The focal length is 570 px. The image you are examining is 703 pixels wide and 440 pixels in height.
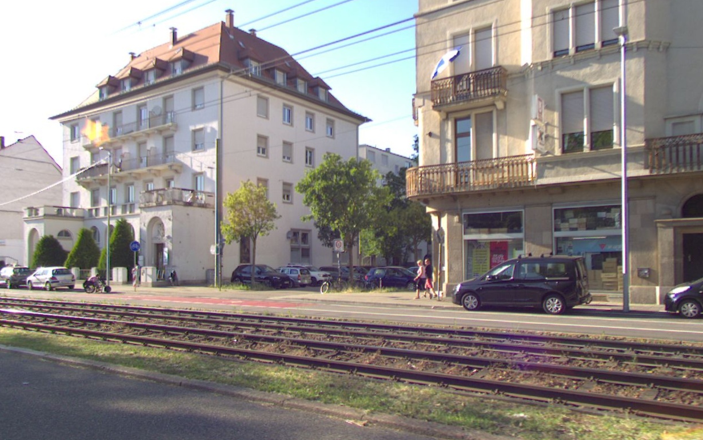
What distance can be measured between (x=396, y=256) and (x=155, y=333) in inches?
2058

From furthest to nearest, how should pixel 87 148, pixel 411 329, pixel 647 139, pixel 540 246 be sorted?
pixel 87 148 → pixel 540 246 → pixel 647 139 → pixel 411 329

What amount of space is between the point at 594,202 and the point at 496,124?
16.4 ft

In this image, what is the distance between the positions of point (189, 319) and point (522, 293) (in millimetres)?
10802

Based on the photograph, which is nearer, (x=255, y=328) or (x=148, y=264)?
(x=255, y=328)

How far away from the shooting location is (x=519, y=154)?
23.7 metres

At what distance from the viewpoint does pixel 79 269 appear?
43796mm

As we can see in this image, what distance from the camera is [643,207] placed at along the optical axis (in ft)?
70.4

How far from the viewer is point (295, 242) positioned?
50.8 metres

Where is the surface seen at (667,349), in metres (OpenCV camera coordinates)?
(5.15, 2.07, 9.68)

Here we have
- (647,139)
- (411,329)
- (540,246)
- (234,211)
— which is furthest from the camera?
(234,211)

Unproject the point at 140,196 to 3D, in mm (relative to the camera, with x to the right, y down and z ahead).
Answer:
(-18362, -1999, 48336)

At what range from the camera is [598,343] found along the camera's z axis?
1027cm

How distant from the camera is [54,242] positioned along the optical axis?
48.6 m

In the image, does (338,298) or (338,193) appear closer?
(338,298)

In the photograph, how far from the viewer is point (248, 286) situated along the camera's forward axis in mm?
36376

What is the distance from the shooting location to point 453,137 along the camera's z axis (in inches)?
1018

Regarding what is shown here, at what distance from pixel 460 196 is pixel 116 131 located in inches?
1458

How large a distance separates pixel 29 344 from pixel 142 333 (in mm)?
3128

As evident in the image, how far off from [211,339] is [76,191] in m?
49.5

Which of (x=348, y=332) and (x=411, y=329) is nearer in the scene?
(x=348, y=332)

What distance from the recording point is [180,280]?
40.0 m

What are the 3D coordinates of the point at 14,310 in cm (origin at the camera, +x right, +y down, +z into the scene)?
(-1161, 302, 1867)
